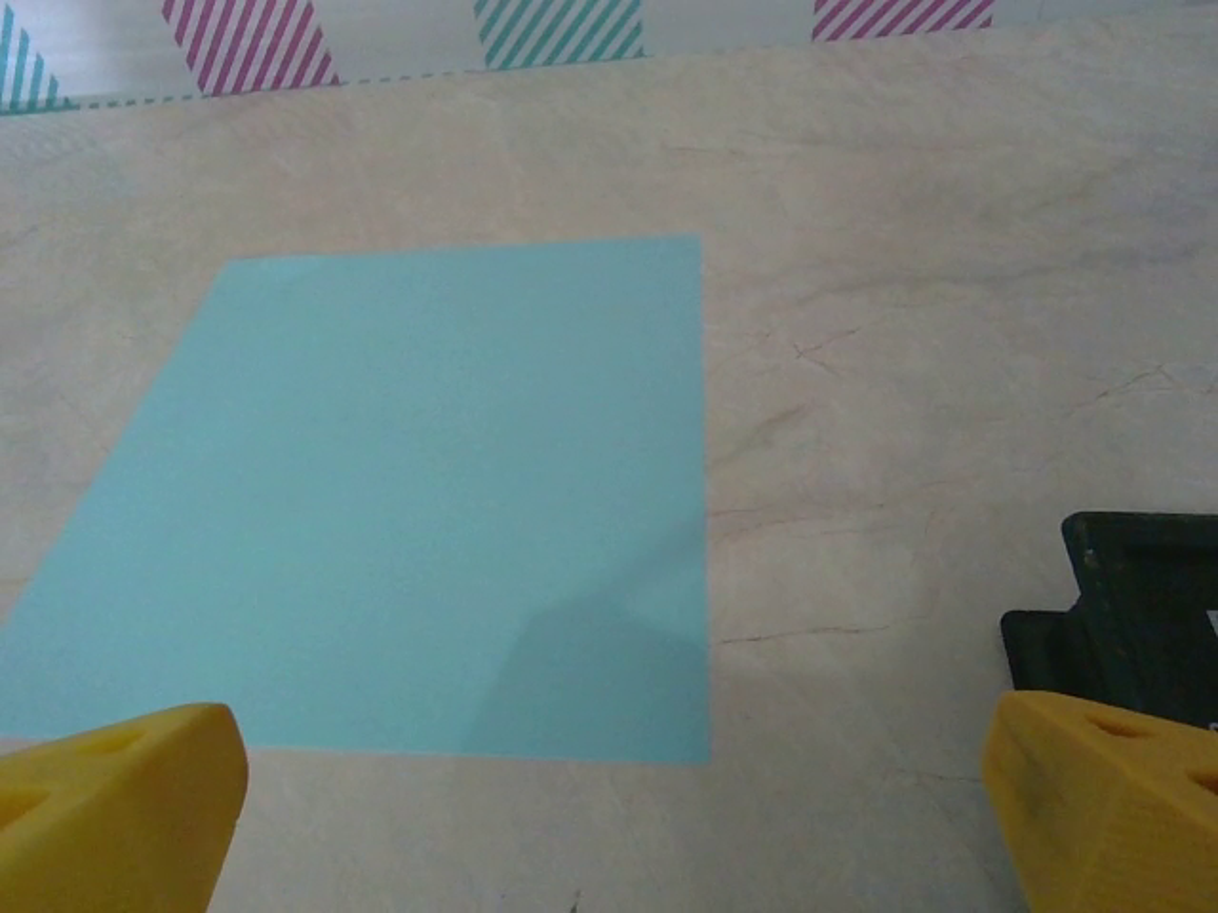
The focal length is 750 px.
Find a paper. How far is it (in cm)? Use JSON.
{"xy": [391, 518], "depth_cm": 21.2}
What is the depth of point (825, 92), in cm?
34.0
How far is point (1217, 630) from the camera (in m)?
0.140
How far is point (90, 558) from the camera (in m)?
0.214
